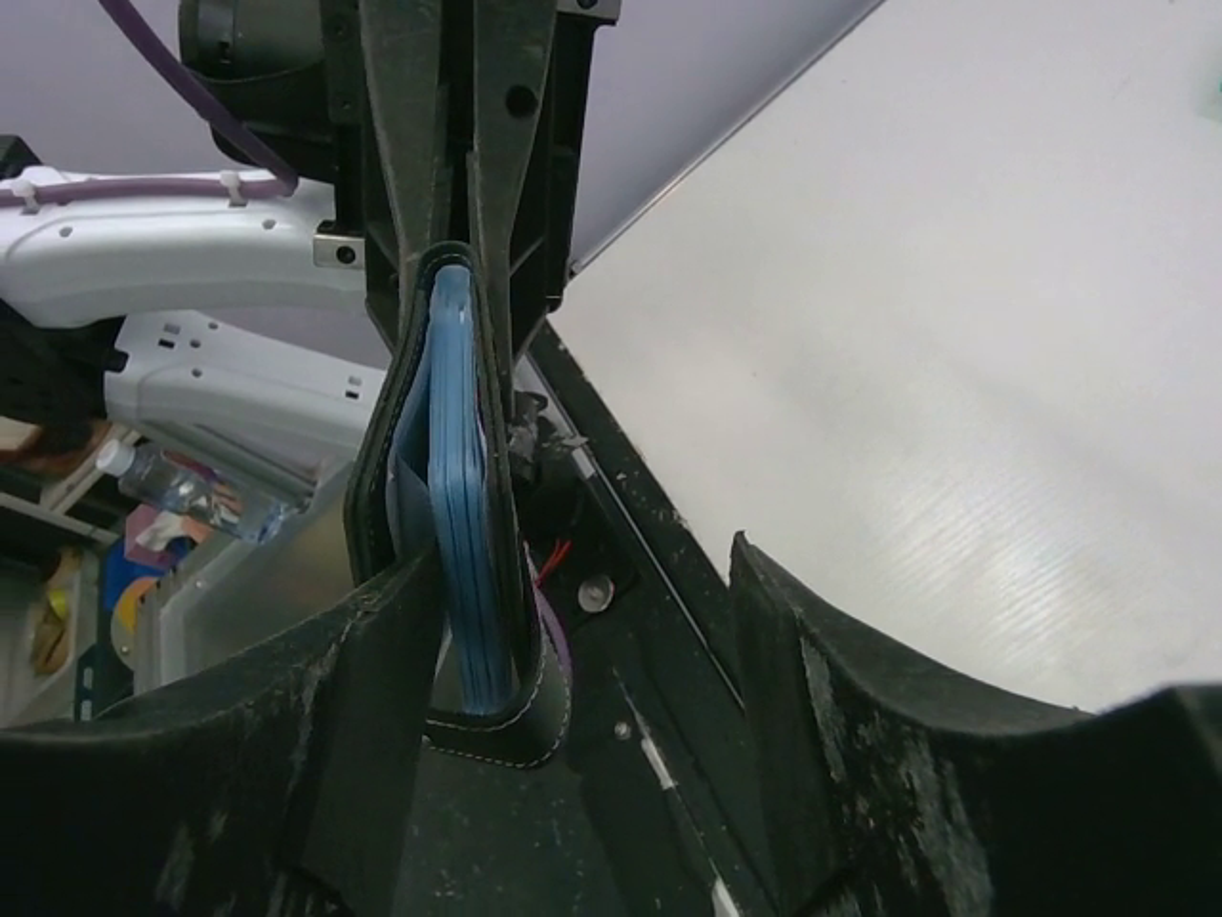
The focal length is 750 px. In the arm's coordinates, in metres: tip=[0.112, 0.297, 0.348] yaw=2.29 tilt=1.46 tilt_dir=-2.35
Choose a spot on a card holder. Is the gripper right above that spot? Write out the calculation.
Card holder: at (426, 491)
Spot straight below the gripper: (585, 561)
Offset right in the picture ≈ -0.011 m
Offset up in the picture ≈ 0.001 m
Picture right, in the arm's axes = (cos(yaw), sin(yaw)) = (cos(2.29), sin(2.29)) = (-0.659, 0.752)
Picture up, in the arm's axes = (-sin(yaw), cos(yaw)) = (-0.752, -0.659)
Move = offset right × picture right + offset up × picture up = -0.011 × (-0.659, 0.752) + 0.001 × (-0.752, -0.659) = (0.006, -0.009) m
New position = tip + move = (0.112, 0.297) + (0.006, -0.009) = (0.118, 0.288) m
Distance to move = √(0.006² + (-0.009)²) = 0.011 m
Lined up (within 0.02 m)? 0.011 < 0.02, so yes
